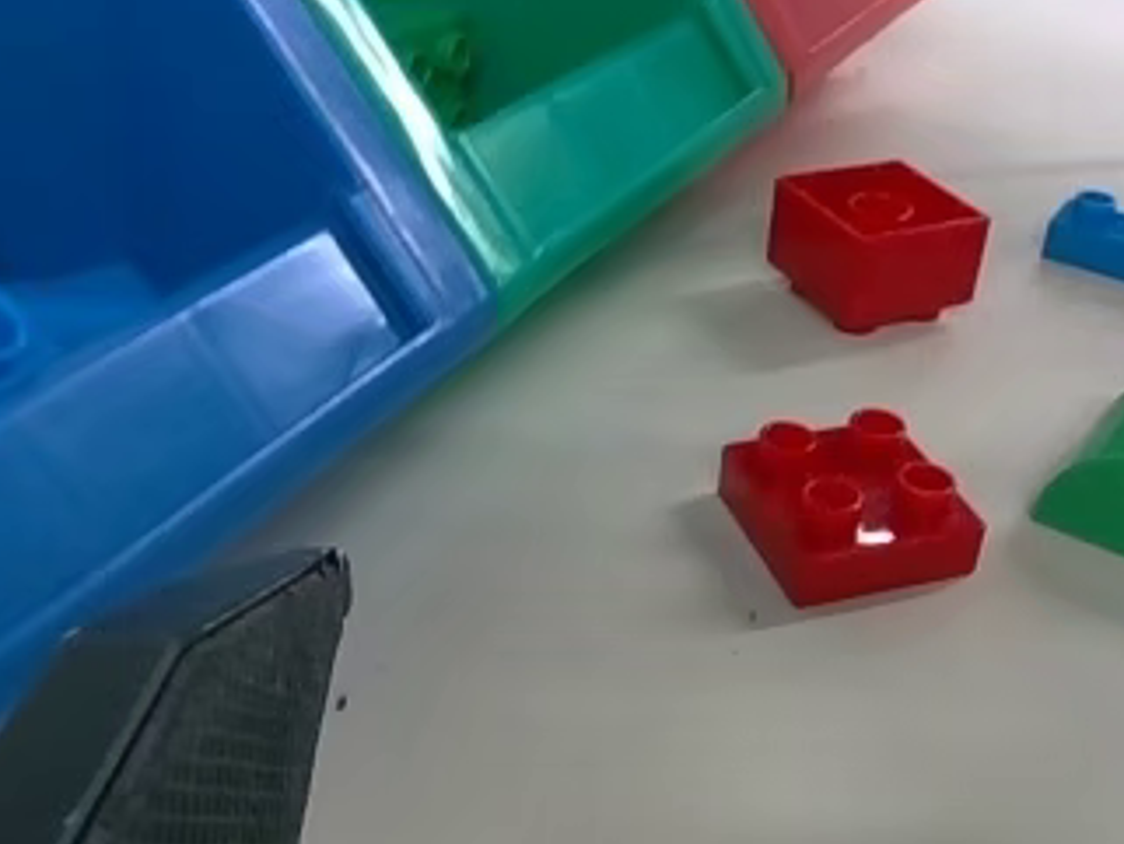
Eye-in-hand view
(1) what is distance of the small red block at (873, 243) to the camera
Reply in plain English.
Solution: 25.9 cm from the camera.
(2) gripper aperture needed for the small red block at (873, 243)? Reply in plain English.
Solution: Close to 4.3 cm.
